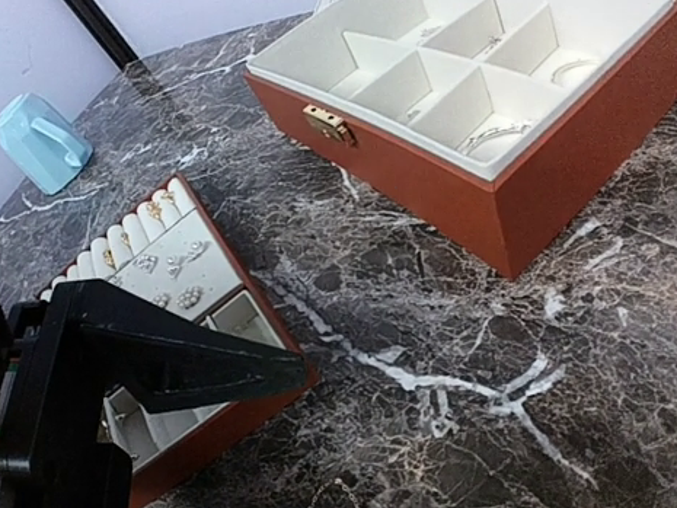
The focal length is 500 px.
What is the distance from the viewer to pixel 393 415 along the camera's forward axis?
0.650 ft

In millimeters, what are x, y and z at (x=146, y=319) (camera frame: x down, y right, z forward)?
(21, -61, 150)

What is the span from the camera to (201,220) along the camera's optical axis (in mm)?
303

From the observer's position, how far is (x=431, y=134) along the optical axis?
259mm

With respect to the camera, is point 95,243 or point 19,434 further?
point 95,243

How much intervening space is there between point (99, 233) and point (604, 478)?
0.41m

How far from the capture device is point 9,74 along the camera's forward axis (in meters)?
0.62

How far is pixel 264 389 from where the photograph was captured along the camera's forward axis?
6.62 inches

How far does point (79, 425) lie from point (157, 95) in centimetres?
51.1

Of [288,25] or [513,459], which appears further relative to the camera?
[288,25]

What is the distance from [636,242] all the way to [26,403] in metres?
0.24

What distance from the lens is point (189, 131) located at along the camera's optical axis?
449mm

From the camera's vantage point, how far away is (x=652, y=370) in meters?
0.16

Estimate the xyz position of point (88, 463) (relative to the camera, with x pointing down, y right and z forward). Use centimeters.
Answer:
(7.1, -8.4, 14.4)

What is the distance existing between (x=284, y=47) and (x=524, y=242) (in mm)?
227

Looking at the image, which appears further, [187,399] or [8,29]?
[8,29]

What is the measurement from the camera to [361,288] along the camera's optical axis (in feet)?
0.81
